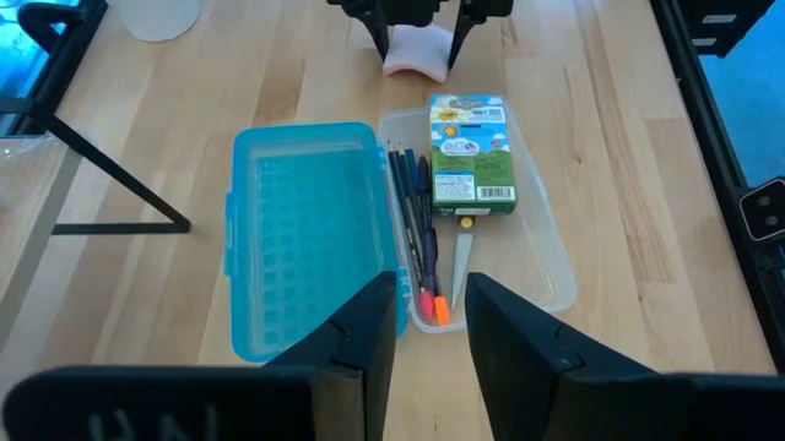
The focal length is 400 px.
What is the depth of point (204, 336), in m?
0.34
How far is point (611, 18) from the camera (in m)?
0.48
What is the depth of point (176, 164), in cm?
42.2
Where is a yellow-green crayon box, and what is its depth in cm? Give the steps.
Position in the image: (470, 142)
Endpoints: (432, 156), (509, 152)
Size in the image = sqrt((509 - 432)**2 + (156 - 152)**2) = 77 px
Physical size ~ 7.0 cm
Distance from the camera = focal length * physical size / size in the image = 400 * 7.0 / 77 = 36.4 cm
